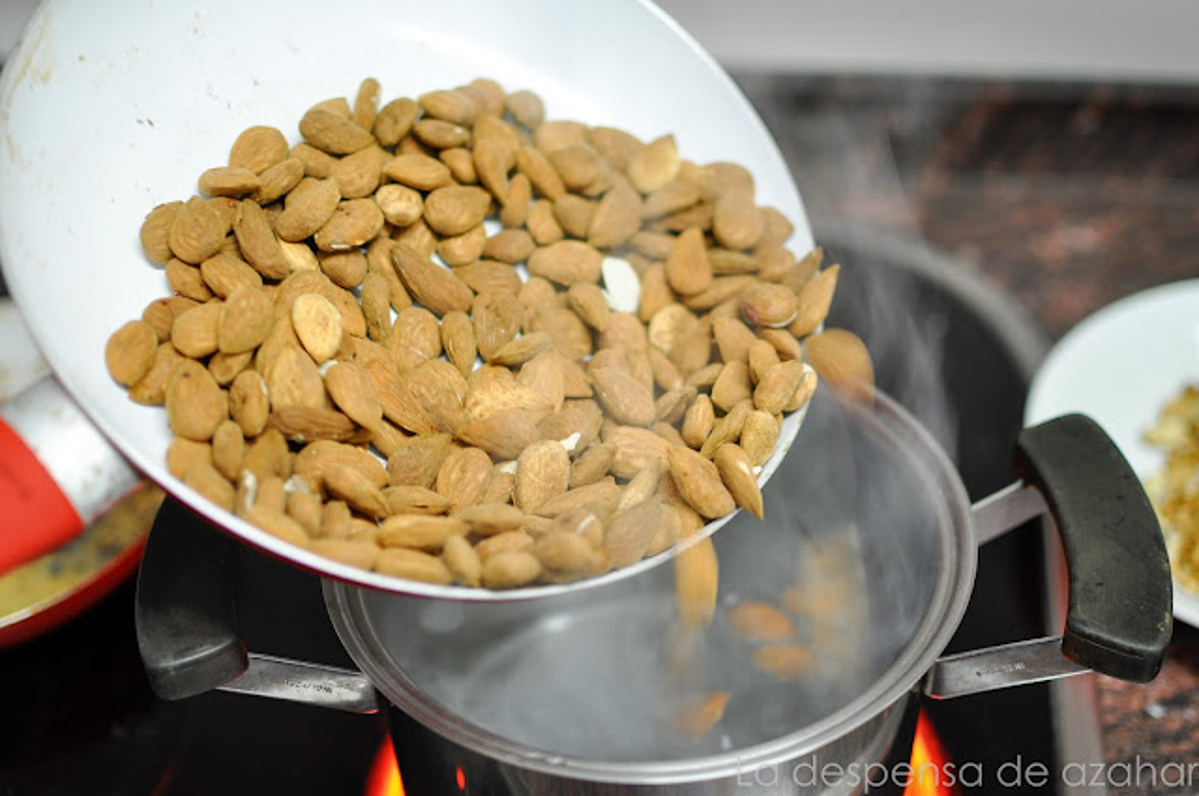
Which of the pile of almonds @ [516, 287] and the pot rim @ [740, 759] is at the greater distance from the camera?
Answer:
The pile of almonds.
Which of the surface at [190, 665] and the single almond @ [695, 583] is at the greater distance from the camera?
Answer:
The single almond @ [695, 583].
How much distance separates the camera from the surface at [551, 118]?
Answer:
53.3 cm.
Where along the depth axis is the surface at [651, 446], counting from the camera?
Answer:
46.5 cm.
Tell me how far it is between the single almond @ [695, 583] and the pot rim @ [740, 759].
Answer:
9.5 cm.
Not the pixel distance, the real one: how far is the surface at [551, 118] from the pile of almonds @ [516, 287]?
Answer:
7.0 cm.
